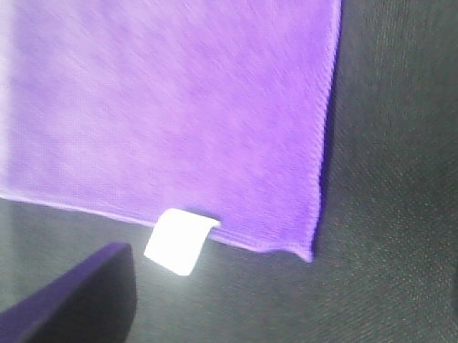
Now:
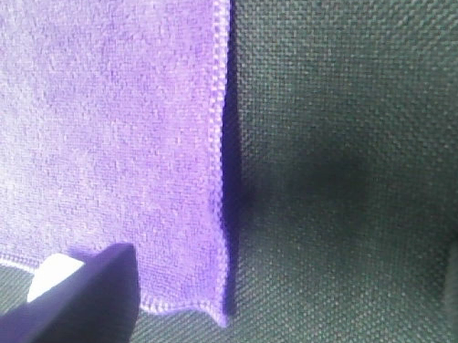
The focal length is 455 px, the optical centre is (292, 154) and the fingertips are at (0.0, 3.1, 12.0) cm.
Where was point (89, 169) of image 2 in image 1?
[214, 144]
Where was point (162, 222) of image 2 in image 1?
[269, 183]
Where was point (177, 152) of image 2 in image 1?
[288, 132]
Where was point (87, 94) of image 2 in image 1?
[221, 90]
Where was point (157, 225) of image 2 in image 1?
[264, 186]
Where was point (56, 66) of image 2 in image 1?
[199, 70]
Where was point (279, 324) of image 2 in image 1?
[351, 261]
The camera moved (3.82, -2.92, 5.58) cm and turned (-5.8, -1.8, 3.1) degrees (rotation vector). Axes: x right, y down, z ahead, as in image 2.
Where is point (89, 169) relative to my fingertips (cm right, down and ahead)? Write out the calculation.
Match in image 1: (214, 144)
Lens distortion: small
Corrected for the turn = (214, 144) rotated by (5.8, 1.8, -3.1) degrees = (226, 102)
Parallax in x = 226 − 89 = 137 px
Pixels from centre = 226 − 292 = -66 px
Depth = (focal length × move right − pixels from centre × move ahead) / parallax = (455 × 3.82 − (-66) × 5.58) / 137 = (1738.1 − (-368.28)) / 137 = 2106.38 / 137 = 15.4 cm
Right of the camera = (x − centre x) × depth / focal length = (89 − 292) × 15.4 / 455 = -6.9 cm
Down from the camera = (y − centre y) × depth / focal length = (169 − 154) × 15.4 / 455 = 0.5 cm
From the fingertips = (right, down, depth) − fingertips = (-6.9, 0.5, 15.4) − (0.0, 3.1, 12.0) = (-6.9, -2.6, 3.4) cm
Between the fingers? no
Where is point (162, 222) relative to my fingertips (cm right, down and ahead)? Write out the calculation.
Match in image 1: (269, 183)
Lens distortion: small
Corrected for the turn = (269, 183) rotated by (5.8, 1.8, -3.1) degrees = (284, 138)
Parallax in x = 284 − 162 = 122 px
Pixels from centre = 284 − 292 = -8 px
Depth = (focal length × move right − pixels from centre × move ahead) / parallax = (455 × 3.82 − (-8) × 5.58) / 122 = (1738.1 − (-44.64)) / 122 = 1782.74 / 122 = 14.6 cm
Right of the camera = (x − centre x) × depth / focal length = (162 − 292) × 14.6 / 455 = -4.2 cm
Down from the camera = (y − centre y) × depth / focal length = (222 − 154) × 14.6 / 455 = 2.2 cm
From the fingertips = (right, down, depth) − fingertips = (-4.2, 2.2, 14.6) − (0.0, 3.1, 12.0) = (-4.2, -0.9, 2.6) cm
Between the fingers? no
